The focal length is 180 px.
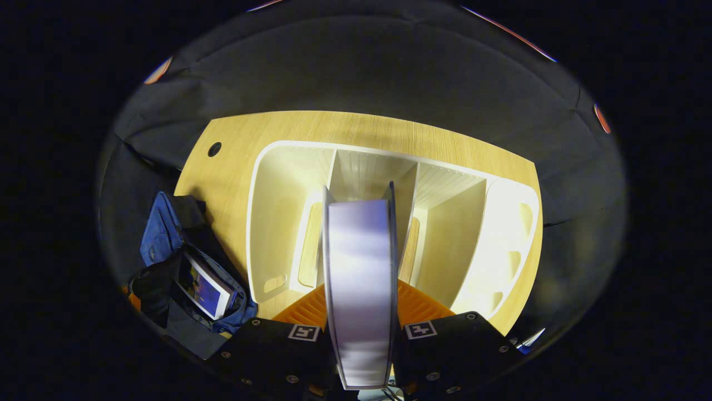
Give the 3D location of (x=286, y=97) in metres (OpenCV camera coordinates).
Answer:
(-0.161, -0.278, 0.316)

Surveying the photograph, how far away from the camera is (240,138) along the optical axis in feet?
1.294

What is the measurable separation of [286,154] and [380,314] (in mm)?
193

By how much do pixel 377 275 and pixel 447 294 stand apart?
155 mm

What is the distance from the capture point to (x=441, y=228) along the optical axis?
0.838ft

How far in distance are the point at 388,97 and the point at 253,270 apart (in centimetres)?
39.1

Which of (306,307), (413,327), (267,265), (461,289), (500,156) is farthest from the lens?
(500,156)

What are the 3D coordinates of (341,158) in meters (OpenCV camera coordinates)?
(-0.016, -0.055, 0.180)

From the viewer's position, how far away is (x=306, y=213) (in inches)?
13.22

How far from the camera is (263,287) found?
209mm

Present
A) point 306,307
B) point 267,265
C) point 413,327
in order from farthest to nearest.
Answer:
point 267,265
point 306,307
point 413,327

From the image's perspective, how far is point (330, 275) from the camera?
0.323 ft

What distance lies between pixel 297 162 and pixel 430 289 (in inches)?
11.05

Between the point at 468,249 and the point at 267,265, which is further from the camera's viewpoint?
the point at 267,265

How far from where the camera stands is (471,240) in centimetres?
16.8

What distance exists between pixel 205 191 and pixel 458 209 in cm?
57.4

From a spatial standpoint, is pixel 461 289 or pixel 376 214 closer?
pixel 376 214

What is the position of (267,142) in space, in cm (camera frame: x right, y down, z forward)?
(-22.5, -17.7, 38.6)

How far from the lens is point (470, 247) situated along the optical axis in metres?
0.166

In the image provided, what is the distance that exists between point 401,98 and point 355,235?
316mm

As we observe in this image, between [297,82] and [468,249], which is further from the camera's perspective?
[297,82]

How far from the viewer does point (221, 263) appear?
288 millimetres

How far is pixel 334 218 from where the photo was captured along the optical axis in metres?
0.108
